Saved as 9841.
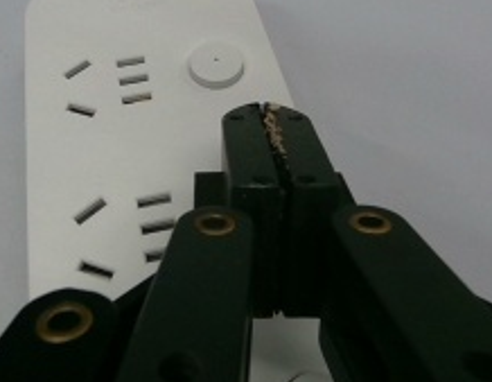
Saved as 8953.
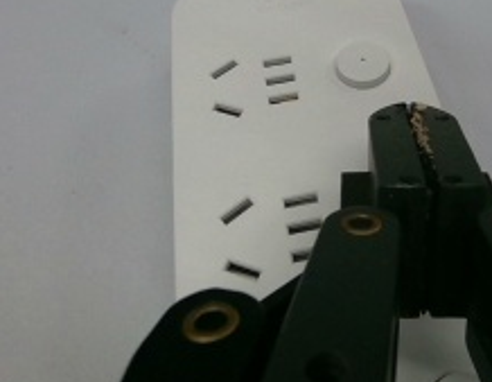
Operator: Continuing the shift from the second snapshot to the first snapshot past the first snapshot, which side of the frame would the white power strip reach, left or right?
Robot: left
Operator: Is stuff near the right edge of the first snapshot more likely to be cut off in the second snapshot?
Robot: yes
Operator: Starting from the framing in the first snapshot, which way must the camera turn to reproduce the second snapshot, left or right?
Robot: left
